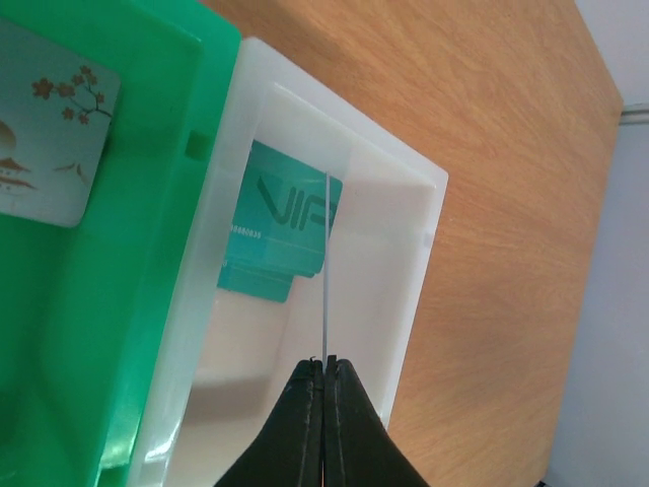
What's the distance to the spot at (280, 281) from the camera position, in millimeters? Looks like 226 mm.
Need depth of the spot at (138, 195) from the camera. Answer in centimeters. Maybe 11.2 cm.
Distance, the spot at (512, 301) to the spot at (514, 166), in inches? 6.5 in
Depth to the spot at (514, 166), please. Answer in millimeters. Estimated at 431 mm.
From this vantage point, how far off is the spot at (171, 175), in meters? Approximately 0.102 m.
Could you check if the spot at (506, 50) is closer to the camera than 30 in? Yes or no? Yes.
